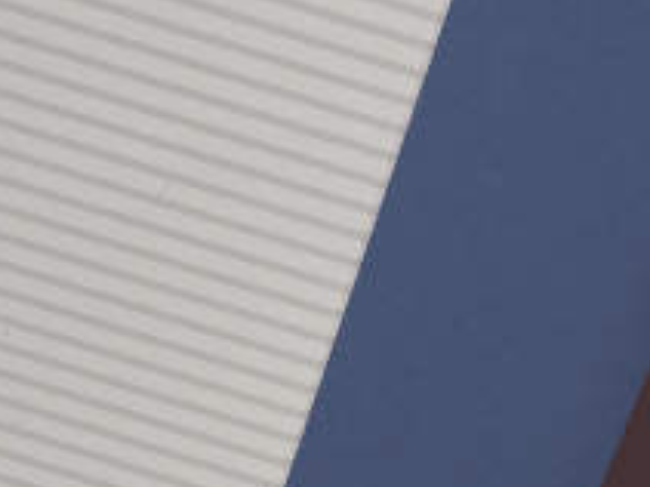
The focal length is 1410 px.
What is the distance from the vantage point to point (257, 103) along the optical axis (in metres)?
0.40

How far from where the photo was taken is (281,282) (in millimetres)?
410

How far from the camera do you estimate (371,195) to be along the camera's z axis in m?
0.40

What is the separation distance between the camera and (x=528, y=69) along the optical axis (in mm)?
1117

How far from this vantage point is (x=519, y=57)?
1115 millimetres

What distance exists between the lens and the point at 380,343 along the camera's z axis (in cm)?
117.7

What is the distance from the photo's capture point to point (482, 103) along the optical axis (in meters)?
1.12

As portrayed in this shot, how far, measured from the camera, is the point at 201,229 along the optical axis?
0.41m

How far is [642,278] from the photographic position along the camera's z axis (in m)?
1.16
